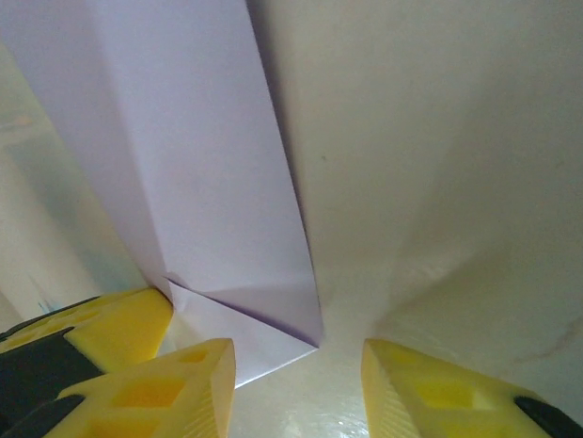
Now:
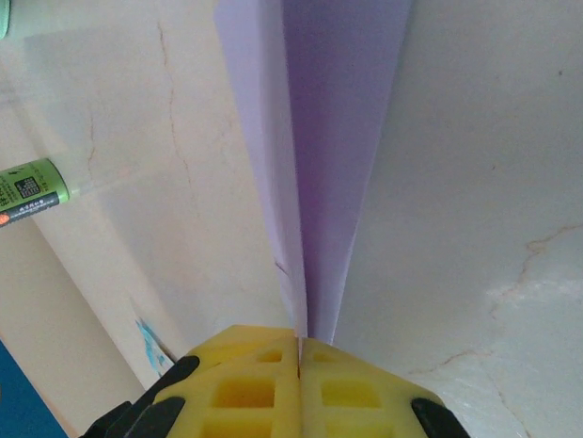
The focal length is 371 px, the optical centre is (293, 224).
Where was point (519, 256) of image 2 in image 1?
[573, 311]
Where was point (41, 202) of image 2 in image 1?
out of view
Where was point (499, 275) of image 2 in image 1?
[528, 332]
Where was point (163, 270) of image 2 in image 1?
[59, 250]
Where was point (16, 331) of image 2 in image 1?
out of view
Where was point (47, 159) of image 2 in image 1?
out of view
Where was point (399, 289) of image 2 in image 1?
[362, 323]
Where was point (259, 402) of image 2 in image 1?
on the gripper
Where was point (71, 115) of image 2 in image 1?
out of view
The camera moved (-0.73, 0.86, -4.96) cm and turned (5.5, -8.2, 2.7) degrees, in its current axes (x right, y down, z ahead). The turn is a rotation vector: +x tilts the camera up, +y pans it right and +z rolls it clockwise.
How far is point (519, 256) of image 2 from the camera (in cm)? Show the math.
In image 1: (573, 311)
Lens distortion: small
Without the rotation = (573, 311) rotated by (-5.5, 8.2, -2.7) degrees = (683, 347)
Shift in x = 683 − 519 = 164 px
Pixels from centre = 683 − 293 = 390 px
Depth = (focal length × move right − pixels from centre × move ahead) ÷ shift = (371 × (-0.73) − 390 × (-4.96)) ÷ 164 = (-270.83 − (-1934.4)) ÷ 164 = 1663.57 ÷ 164 = 10.1 cm
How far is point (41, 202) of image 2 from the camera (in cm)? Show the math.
In image 1: out of view, so can't triangulate
Depth ≈ 36.9 cm
